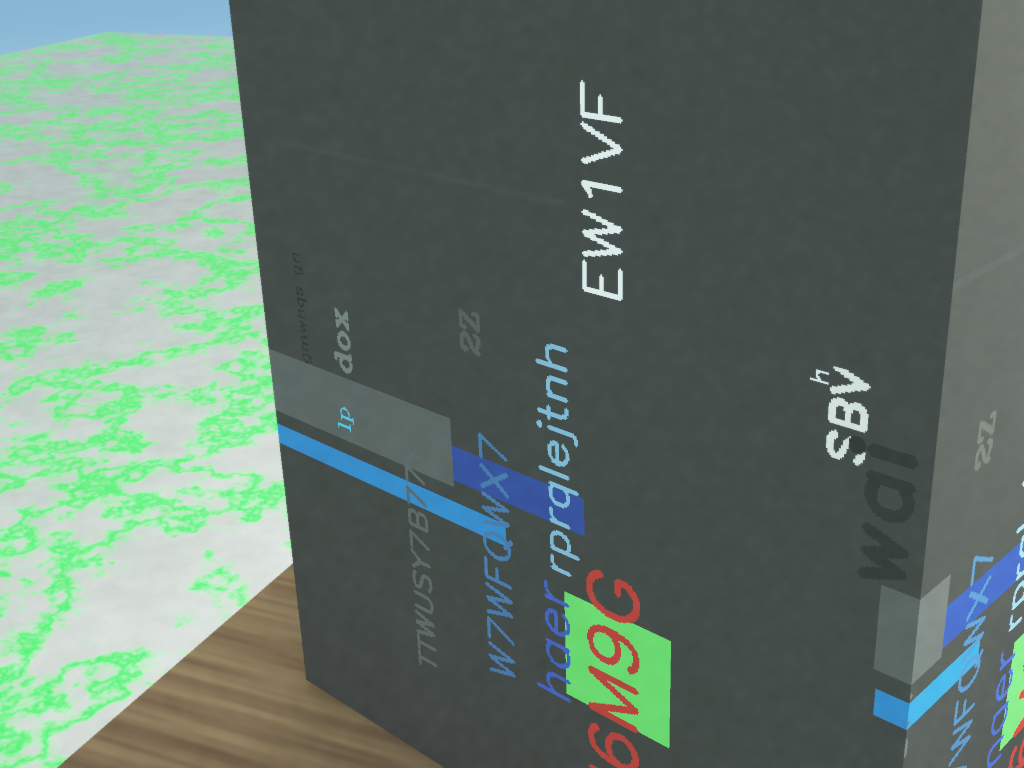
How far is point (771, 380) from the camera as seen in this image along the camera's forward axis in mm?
209

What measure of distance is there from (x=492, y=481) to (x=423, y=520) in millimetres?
28

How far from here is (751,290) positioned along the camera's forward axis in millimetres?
206

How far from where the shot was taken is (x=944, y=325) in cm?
18.5

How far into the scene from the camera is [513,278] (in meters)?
0.244

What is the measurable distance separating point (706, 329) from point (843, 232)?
3.2 cm

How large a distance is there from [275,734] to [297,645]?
39 millimetres

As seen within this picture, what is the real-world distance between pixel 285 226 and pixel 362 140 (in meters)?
0.037

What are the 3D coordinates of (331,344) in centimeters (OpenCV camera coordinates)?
(-4.0, -0.9, 29.1)

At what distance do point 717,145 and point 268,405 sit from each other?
1889 millimetres

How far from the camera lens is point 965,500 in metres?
0.205

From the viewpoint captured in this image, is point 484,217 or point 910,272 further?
point 484,217

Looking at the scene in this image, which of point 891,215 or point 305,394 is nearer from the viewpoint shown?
point 891,215

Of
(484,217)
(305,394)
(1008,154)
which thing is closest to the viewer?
(1008,154)

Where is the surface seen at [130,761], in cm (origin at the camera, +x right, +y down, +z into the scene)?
(-9.3, 9.2, 32.1)

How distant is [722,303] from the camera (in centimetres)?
21.1

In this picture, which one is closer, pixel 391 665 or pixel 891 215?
pixel 891 215

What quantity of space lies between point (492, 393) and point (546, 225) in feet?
0.132

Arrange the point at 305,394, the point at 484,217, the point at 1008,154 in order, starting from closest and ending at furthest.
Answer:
the point at 1008,154 → the point at 484,217 → the point at 305,394

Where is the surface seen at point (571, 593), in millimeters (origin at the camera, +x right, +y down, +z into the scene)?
(12, 42, 260)

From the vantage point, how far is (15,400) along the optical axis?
82.53 inches

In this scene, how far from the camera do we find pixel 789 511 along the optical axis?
0.705ft

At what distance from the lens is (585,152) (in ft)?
0.727
